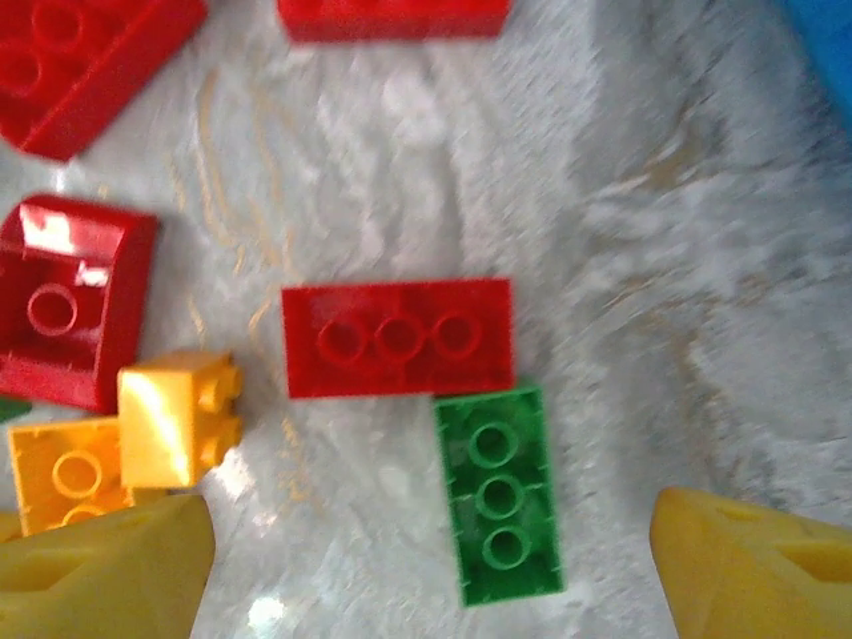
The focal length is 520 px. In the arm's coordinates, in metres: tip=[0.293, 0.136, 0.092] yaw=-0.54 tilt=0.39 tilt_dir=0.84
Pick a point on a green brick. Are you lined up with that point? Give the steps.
Green brick: at (499, 493)
Spot straight below the gripper: (413, 414)
Offset right in the picture ≈ 0.026 m
Offset up in the picture ≈ -0.023 m
Picture right, in the arm's axes = (cos(yaw), sin(yaw)) = (cos(-0.54), sin(-0.54)) = (0.858, -0.514)
Picture up, in the arm's axes = (-sin(yaw), cos(yaw)) = (0.514, 0.858)
Move = offset right × picture right + offset up × picture up = 0.026 × (0.858, -0.514) + (-0.023) × (0.514, 0.858) = (0.010, -0.033) m
New position = tip + move = (0.293, 0.136) + (0.010, -0.033) = (0.303, 0.103) m
Length of the move = √(0.010² + (-0.033)²) = 0.034 m
Lined up (within 0.02 m)? 0.034 ≥ 0.02, so no
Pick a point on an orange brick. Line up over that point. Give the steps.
Orange brick: at (67, 473)
Spot straight below the gripper: (413, 414)
Offset right in the picture ≈ -0.100 m
Offset up in the picture ≈ -0.010 m
Picture right, in the arm's axes = (cos(yaw), sin(yaw)) = (cos(-0.54), sin(-0.54)) = (0.858, -0.514)
Picture up, in the arm's axes = (-sin(yaw), cos(yaw)) = (0.514, 0.858)
Move = offset right × picture right + offset up × picture up = -0.100 × (0.858, -0.514) + (-0.010) × (0.514, 0.858) = (-0.091, 0.043) m
New position = tip + move = (0.293, 0.136) + (-0.091, 0.043) = (0.202, 0.179) m
Length of the move = √((-0.091)² + 0.043²) = 0.101 m
Lined up before the move (within 0.02 m)? 0.101 ≥ 0.02, so no
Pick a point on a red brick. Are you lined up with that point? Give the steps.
Red brick: at (397, 338)
Spot straight below the gripper: (413, 414)
Offset right in the picture ≈ -0.005 m
Offset up in the picture ≈ 0.026 m
Picture right, in the arm's axes = (cos(yaw), sin(yaw)) = (cos(-0.54), sin(-0.54)) = (0.858, -0.514)
Picture up, in the arm's axes = (-sin(yaw), cos(yaw)) = (0.514, 0.858)
Move = offset right × picture right + offset up × picture up = -0.005 × (0.858, -0.514) + 0.026 × (0.514, 0.858) = (0.009, 0.025) m
New position = tip + move = (0.293, 0.136) + (0.009, 0.025) = (0.302, 0.161) m
Length of the move = √(0.009² + 0.025²) = 0.027 m
Lined up (within 0.02 m)? 0.027 ≥ 0.02, so no
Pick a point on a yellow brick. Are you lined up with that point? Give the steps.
Yellow brick: at (180, 416)
Spot straight below the gripper: (413, 414)
Offset right in the picture ≈ -0.062 m
Offset up in the picture ≈ 0.008 m
Picture right, in the arm's axes = (cos(yaw), sin(yaw)) = (cos(-0.54), sin(-0.54)) = (0.858, -0.514)
Picture up, in the arm's axes = (-sin(yaw), cos(yaw)) = (0.514, 0.858)
Move = offset right × picture right + offset up × picture up = -0.062 × (0.858, -0.514) + 0.008 × (0.514, 0.858) = (-0.049, 0.039) m
New position = tip + move = (0.293, 0.136) + (-0.049, 0.039) = (0.244, 0.175) m
Length of the move = √((-0.049)² + 0.039²) = 0.063 m
Lined up (within 0.02 m)? 0.063 ≥ 0.02, so no
